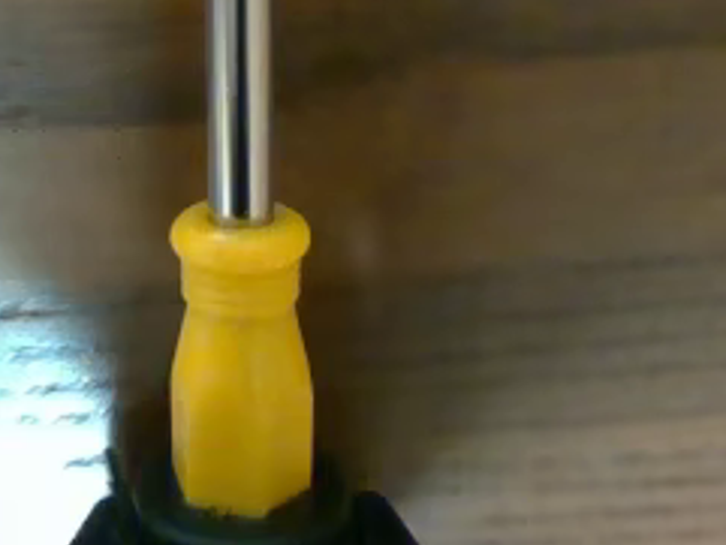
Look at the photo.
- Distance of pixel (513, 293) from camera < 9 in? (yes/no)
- yes
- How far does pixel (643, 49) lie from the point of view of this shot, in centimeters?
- Roughly 8.5 cm.
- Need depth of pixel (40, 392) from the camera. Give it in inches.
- The depth is 3.6 in.
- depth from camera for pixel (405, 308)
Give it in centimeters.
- Roughly 9.3 cm from the viewpoint.
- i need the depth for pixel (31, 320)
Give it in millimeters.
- 88 mm, roughly.
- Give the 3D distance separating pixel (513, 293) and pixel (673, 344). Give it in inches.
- I'd say 0.7 in.
